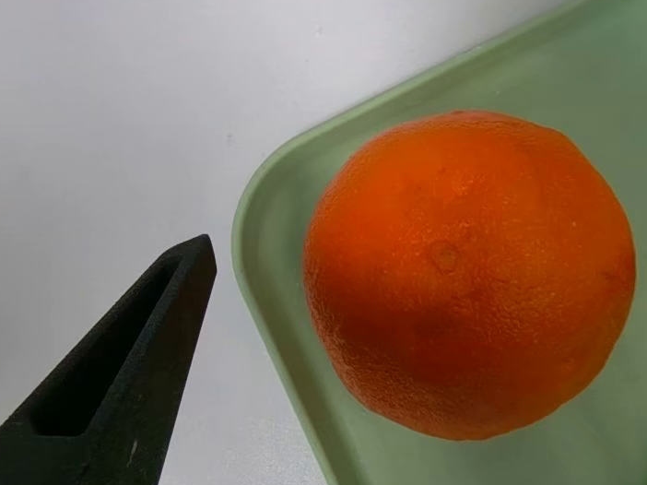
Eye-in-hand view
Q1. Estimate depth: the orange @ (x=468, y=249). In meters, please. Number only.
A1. 0.106

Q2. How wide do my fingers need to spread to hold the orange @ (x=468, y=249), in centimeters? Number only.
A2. 6.5

